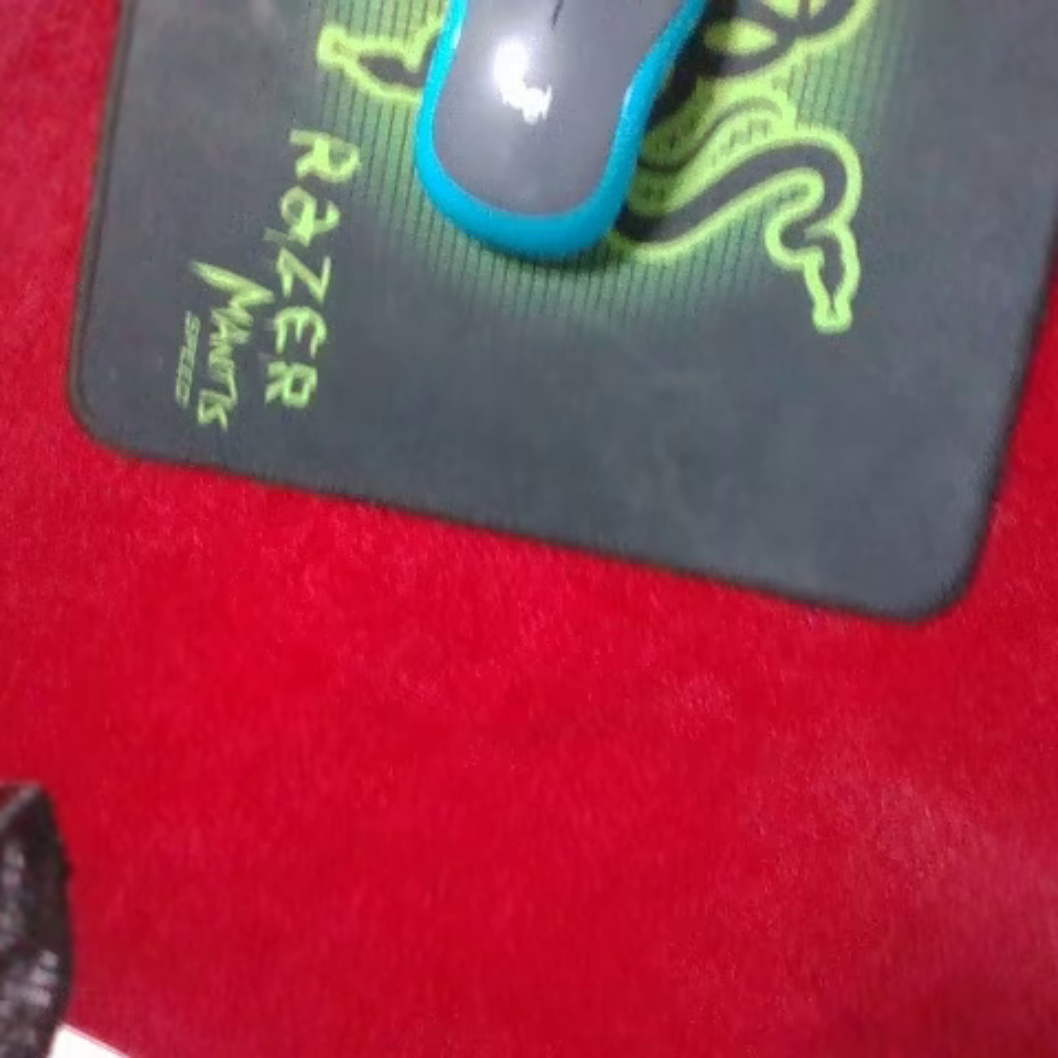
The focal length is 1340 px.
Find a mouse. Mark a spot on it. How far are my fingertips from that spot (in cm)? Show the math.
Where the fingertips would meet: pixel (560, 864), depth: about 12.0 cm
Mouse: pixel (541, 87), depth: about 31.2 cm
Ahead = object depth - fingertip depth = 31.2 - 12.0 = 19.2 cm
Right of the fingertips: about -0.1 cm
Down from the fingertips: about -13.2 cm
Total distance = sqrt(ahead^2 + right^2 + down^2) = sqrt(19.2^2 + (-0.1)^2 + (-13.2)^2) = 23.3 cm
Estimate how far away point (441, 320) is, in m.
0.36
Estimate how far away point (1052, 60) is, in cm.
33.5
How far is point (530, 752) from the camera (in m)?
0.37
